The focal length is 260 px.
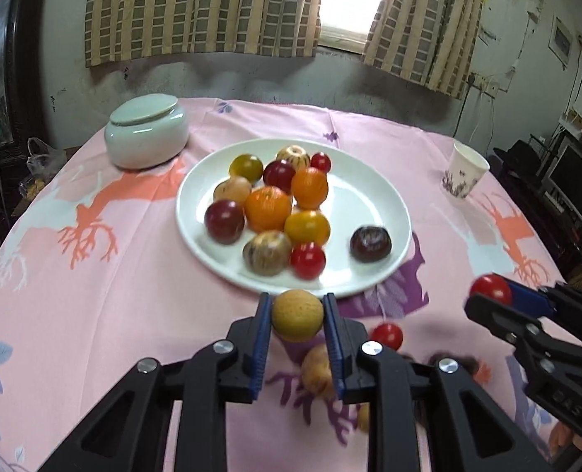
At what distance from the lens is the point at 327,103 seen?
3.034 feet

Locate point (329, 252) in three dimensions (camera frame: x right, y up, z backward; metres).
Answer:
(0.038, -0.016, -0.253)

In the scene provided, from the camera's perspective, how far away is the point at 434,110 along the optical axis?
35.99 inches

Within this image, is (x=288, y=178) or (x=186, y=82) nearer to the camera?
(x=288, y=178)

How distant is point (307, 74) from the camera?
0.83 m

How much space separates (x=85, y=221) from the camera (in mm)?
233

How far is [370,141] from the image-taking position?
446 millimetres

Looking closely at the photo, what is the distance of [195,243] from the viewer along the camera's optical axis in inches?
8.23

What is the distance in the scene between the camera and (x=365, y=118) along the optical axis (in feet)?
1.73

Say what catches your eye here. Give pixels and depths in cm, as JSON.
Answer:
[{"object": "blurred yellowish fruit", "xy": [317, 372], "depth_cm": 15.0}, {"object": "round tan fruit", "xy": [297, 315], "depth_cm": 10.8}, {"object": "pink tablecloth", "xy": [130, 303], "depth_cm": 18.4}, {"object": "white plate", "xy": [362, 208], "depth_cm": 30.7}, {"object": "small red tomato", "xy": [386, 336], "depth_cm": 17.5}]

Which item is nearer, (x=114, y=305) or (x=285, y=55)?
(x=114, y=305)

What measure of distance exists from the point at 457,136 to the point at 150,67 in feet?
4.56

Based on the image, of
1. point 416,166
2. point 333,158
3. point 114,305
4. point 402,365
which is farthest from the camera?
point 416,166

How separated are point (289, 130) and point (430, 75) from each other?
672mm

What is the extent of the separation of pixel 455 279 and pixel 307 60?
2.965 feet

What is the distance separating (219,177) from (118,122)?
17.3 cm

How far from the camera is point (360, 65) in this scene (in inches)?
31.51

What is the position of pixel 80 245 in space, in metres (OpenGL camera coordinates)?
(-0.233, -0.011, -0.210)
